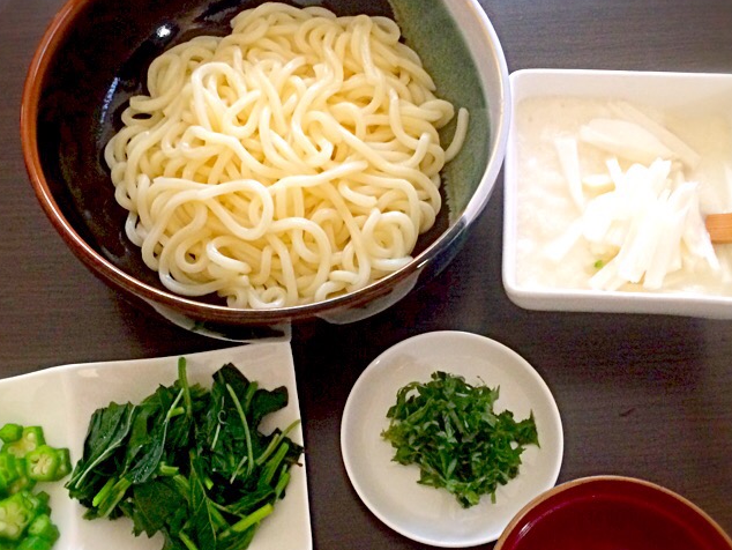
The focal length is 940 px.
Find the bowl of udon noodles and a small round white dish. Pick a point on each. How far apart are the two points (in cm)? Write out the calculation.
Bowl of udon noodles: at (267, 120), depth ≈ 39.7 cm
Small round white dish: at (402, 481), depth ≈ 38.4 cm
Difference across the image ≈ 16.1 cm
Depth difference = 39.7 − 38.4 = 1.3 cm
Distance = √(difference across the image² + depth difference²) = √(16.1² + 1.3²) = 16.2 cm
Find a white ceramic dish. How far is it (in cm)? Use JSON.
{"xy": [680, 104], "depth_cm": 41.3}
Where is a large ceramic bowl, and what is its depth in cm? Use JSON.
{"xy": [208, 2], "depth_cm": 41.6}
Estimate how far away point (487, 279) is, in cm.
41.2
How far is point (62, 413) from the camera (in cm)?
38.0
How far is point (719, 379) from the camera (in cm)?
39.7
